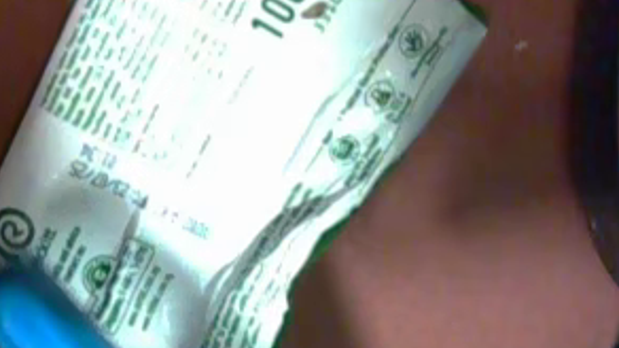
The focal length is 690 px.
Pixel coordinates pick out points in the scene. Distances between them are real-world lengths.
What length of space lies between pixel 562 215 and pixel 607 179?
0.43 inches

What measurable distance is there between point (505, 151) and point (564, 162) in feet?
0.042

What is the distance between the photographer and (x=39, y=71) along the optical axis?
119 mm

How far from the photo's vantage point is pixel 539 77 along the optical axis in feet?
0.466

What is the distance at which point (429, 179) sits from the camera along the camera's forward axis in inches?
5.47

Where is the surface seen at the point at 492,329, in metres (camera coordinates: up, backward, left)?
(-0.032, -0.145, -0.037)

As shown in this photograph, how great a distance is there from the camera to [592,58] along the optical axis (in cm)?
14.4

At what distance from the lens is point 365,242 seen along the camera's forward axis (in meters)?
0.137

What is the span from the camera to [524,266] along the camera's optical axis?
145 millimetres

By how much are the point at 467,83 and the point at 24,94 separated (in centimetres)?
8.2

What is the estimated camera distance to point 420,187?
13.9 cm

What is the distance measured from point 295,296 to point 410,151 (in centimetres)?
3.6

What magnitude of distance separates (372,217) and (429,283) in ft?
0.060

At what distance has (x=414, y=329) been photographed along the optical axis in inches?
5.57

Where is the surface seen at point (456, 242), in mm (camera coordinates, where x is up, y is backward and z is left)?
(-14, -142, -29)

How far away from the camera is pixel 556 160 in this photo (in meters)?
0.144

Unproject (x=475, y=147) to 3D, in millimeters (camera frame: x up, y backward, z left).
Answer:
(5, -141, -32)

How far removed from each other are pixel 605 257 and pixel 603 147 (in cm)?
2.2
